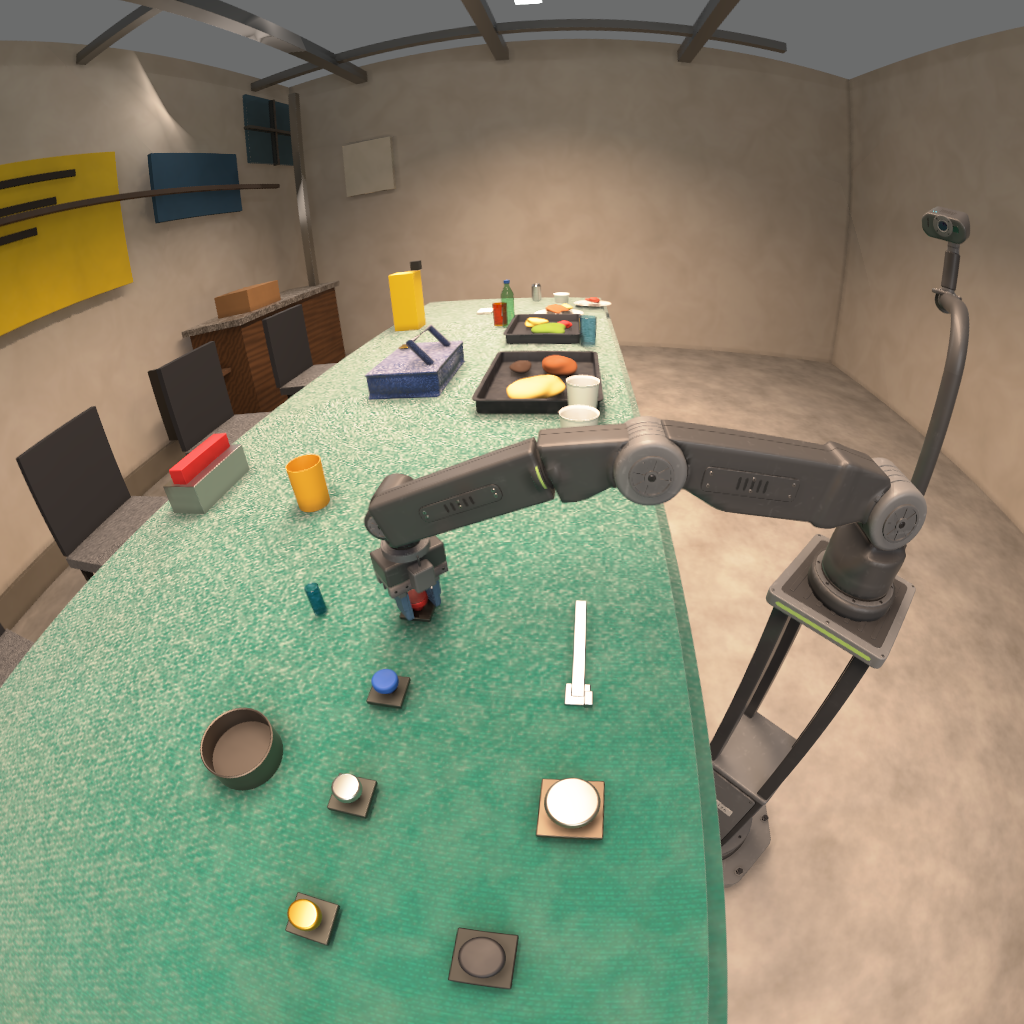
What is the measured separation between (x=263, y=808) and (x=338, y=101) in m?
5.937

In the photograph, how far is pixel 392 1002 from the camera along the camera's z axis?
28.4 cm

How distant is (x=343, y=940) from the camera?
13.27 inches

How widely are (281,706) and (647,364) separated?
14.547 feet

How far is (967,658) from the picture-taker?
4.329 feet

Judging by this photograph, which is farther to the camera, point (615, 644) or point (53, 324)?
point (53, 324)

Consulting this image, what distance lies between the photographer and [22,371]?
5.598ft

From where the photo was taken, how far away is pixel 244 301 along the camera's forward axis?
121.72 inches

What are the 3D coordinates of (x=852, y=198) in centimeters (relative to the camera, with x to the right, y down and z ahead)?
(360.8, -332.2, 349.9)

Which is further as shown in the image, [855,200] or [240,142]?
[855,200]

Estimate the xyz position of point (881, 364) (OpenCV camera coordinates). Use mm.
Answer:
(3566, -1423, 3600)

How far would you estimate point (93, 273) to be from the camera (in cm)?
200.6

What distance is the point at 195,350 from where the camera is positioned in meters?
2.120

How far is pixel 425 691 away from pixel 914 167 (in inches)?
200.77

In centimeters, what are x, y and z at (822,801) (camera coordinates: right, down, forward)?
(91.0, 84.9, 104.5)

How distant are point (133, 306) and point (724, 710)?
13.641 feet

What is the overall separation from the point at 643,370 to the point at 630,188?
1.936 metres

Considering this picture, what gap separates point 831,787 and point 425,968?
4.406 ft

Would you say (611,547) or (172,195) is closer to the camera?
(611,547)

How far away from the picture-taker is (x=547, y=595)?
30.19 inches

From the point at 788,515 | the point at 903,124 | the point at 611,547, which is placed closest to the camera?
the point at 788,515

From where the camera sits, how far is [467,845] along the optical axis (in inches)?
17.26

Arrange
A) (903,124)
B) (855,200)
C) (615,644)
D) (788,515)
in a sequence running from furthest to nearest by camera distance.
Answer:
(855,200) → (903,124) → (615,644) → (788,515)
